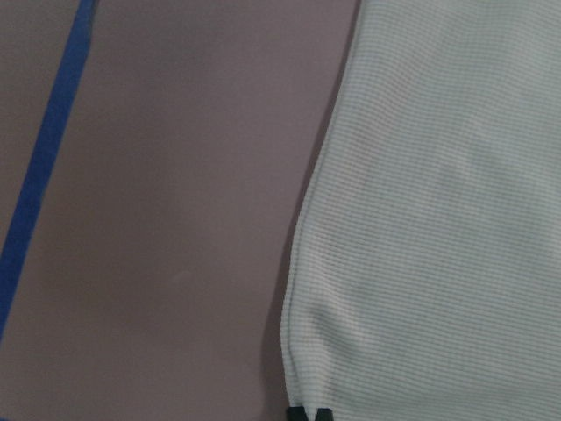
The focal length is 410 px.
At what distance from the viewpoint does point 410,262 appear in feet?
0.55

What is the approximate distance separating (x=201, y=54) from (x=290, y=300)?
0.11 metres

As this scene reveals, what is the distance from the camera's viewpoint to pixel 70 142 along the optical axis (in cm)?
16.6

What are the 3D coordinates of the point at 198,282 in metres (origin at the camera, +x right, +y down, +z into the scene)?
(-0.033, 0.028, 0.164)

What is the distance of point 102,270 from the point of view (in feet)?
0.54

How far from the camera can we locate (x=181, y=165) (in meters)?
0.17

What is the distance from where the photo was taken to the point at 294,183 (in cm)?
16.7

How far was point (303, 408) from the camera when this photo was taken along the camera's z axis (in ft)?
0.52

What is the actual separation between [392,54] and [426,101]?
24 mm

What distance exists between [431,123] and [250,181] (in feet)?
0.26

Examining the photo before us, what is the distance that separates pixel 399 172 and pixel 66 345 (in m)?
0.15

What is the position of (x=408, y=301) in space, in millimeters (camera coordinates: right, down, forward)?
(53, 36, 168)

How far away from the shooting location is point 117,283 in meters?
0.16

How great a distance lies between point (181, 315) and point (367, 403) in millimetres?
83

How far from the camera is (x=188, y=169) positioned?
0.546 ft

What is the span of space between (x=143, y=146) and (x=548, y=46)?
7.00 inches

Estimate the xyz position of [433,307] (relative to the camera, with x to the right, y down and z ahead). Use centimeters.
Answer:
(6.3, 3.9, 16.8)

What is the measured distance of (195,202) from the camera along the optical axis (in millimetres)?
166
